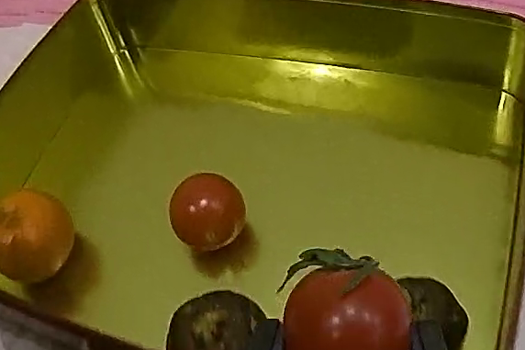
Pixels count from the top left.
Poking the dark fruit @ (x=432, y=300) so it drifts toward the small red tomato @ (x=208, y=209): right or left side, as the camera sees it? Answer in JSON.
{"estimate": "right"}
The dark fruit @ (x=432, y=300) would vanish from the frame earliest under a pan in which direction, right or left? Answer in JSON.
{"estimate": "left"}
